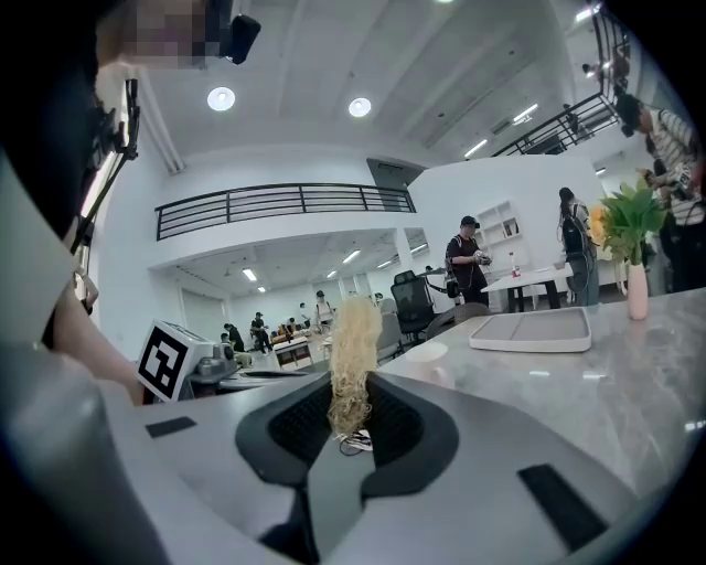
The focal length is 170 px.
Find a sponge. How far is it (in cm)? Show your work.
Position in the image: (353, 364)
Edges: (328, 370), (368, 374)
Size in the image = sqrt((368 - 328)^2 + (374 - 370)^2) = 40 px
True size: about 2.4 cm
Depth = focal length * true size / size in the image = 170 * 2.4 / 40 = 10.2 cm
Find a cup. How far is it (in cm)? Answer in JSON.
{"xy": [426, 353], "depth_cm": 27.8}
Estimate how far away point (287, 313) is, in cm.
509.9
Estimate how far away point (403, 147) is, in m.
4.244
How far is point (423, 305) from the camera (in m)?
2.232
